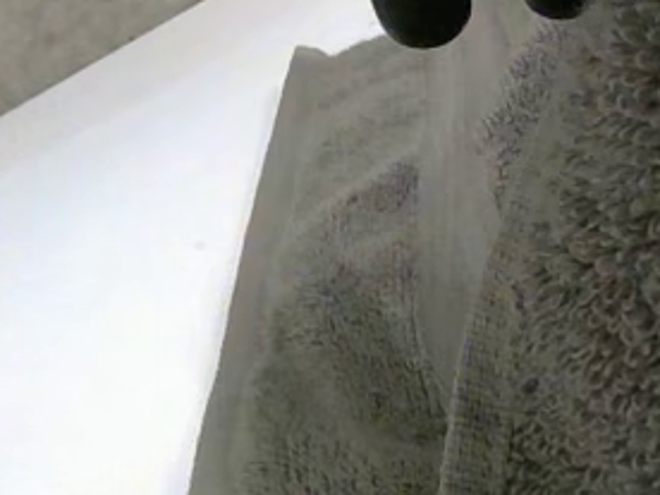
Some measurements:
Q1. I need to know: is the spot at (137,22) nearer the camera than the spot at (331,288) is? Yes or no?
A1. No.

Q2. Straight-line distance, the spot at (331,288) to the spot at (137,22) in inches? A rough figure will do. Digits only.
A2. 19

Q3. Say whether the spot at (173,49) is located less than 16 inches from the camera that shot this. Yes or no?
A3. No.

